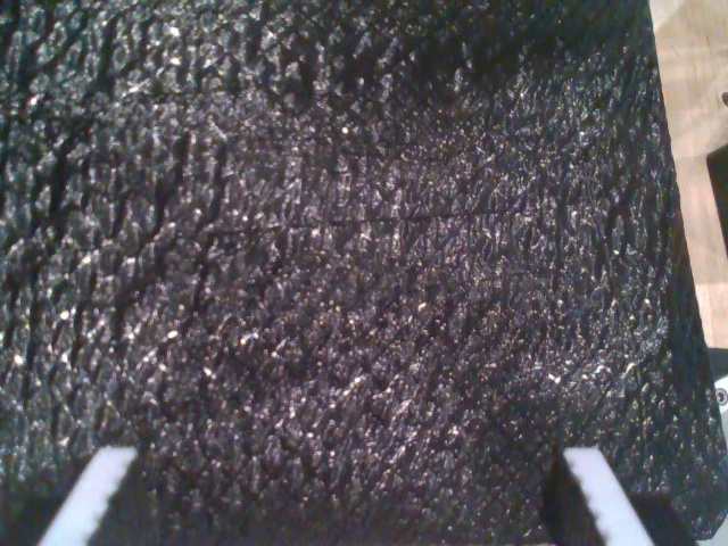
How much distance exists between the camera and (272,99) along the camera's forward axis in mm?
245

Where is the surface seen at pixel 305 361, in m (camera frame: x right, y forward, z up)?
(-0.019, 0.223, -0.027)

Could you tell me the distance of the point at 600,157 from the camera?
28.0 cm

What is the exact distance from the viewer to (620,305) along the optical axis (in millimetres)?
261

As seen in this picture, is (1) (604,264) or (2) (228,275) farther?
(1) (604,264)

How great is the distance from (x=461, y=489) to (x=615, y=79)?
0.18 meters

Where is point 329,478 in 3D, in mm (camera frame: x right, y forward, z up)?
(-11, 218, -63)

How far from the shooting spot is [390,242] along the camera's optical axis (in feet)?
0.79

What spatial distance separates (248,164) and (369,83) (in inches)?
2.27

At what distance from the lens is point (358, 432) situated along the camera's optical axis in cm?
22.3

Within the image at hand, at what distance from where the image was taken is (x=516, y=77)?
0.28m

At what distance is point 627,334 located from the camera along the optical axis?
25.8cm

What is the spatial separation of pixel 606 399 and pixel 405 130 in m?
0.12

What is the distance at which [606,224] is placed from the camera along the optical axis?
27.0 centimetres

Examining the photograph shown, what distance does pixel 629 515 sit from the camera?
0.10 meters

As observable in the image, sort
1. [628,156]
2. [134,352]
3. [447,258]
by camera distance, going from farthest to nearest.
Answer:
[628,156]
[447,258]
[134,352]

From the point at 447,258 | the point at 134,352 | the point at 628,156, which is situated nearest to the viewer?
the point at 134,352

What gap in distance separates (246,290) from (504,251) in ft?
0.31

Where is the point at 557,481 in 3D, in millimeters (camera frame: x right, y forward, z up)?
(33, 120, -35)

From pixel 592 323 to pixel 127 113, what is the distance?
17.8cm

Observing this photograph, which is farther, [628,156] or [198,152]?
[628,156]

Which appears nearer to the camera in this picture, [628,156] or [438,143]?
[438,143]

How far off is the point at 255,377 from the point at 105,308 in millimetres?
50
